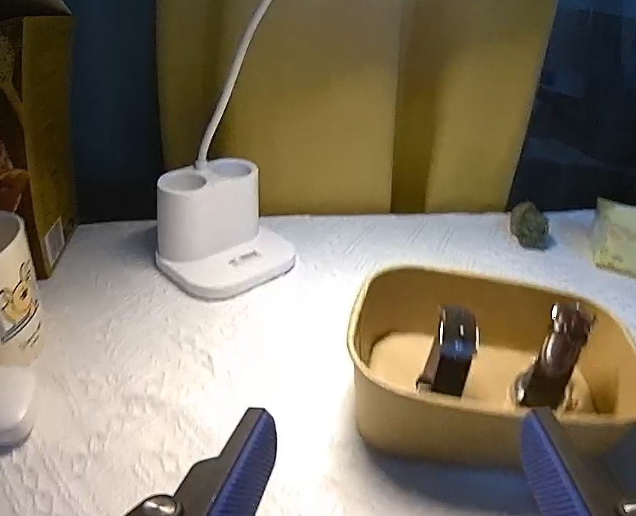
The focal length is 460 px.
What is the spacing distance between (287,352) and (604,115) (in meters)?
1.27

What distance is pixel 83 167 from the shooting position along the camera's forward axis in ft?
1.42

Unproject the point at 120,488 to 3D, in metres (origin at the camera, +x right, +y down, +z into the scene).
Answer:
(-0.102, 0.109, 0.190)

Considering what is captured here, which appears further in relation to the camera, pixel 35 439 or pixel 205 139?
pixel 205 139

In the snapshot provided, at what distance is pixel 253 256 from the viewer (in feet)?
1.22

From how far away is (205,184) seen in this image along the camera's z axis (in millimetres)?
357

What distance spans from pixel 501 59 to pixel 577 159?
2.304 ft

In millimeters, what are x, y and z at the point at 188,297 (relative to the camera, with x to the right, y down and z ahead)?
(-98, 28, 335)

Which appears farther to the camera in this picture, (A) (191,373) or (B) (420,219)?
(B) (420,219)

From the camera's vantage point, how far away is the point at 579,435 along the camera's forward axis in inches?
6.86

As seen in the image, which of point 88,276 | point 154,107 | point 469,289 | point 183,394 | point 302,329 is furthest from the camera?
point 154,107

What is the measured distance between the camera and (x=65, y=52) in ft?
1.13

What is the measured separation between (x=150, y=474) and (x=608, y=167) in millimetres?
1208

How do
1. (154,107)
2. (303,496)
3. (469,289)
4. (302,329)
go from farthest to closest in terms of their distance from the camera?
(154,107)
(302,329)
(469,289)
(303,496)

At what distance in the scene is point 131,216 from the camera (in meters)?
0.49

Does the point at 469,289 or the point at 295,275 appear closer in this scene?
the point at 469,289

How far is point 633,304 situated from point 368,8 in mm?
372

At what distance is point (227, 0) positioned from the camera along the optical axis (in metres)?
0.35

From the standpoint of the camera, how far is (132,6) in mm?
381

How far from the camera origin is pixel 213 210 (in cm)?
35.4

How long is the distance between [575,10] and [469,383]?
123.6 centimetres

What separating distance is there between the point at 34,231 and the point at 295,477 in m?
0.28

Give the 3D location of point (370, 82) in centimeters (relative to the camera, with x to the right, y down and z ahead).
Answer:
(4.6, -17.0, 41.6)
